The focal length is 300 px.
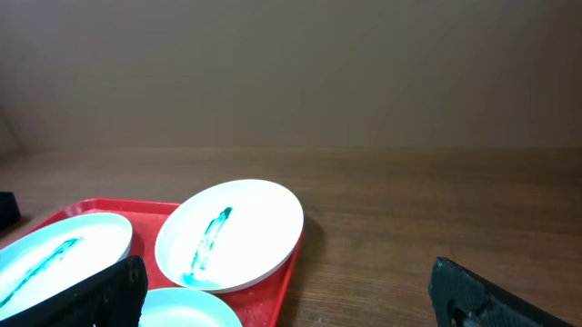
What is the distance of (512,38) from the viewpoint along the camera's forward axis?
467 mm

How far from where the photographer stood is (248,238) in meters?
0.37

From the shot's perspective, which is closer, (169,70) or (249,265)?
(249,265)

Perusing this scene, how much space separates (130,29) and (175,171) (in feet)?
1.04

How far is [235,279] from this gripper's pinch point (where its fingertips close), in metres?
0.25

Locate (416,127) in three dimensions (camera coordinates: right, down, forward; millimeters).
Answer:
(247, -67, 569)

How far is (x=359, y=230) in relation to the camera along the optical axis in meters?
0.38

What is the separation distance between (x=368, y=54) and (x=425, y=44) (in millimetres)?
94

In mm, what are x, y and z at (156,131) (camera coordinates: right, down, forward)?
(-325, -77, 728)

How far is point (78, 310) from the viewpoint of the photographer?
0.213 feet

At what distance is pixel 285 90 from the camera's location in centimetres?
60.0

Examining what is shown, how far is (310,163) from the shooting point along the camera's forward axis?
22.48 inches

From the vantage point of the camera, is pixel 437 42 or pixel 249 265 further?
pixel 437 42

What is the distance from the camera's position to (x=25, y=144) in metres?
0.87

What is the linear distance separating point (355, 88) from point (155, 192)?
1.372 feet

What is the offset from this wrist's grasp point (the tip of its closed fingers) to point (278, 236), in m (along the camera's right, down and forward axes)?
(-0.012, 0.056, 0.266)

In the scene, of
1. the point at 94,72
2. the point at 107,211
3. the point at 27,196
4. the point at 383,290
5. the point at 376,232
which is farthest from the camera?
the point at 94,72

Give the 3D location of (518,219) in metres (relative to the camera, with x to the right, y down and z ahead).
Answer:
(0.291, 0.072, 0.369)

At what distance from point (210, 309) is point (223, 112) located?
0.46m

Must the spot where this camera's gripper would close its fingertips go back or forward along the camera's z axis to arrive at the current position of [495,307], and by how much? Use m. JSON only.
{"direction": "back", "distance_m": 0.028}

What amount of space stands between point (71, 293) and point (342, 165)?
506 mm

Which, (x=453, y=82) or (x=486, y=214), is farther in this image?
(x=453, y=82)

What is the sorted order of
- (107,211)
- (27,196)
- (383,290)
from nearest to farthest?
(383,290)
(107,211)
(27,196)

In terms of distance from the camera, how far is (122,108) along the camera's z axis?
72.3 centimetres

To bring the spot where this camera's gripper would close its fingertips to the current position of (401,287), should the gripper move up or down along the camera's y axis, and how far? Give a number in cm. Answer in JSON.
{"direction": "down", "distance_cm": 9.2}

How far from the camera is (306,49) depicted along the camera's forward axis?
55.2 centimetres

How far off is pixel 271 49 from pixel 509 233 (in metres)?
0.48
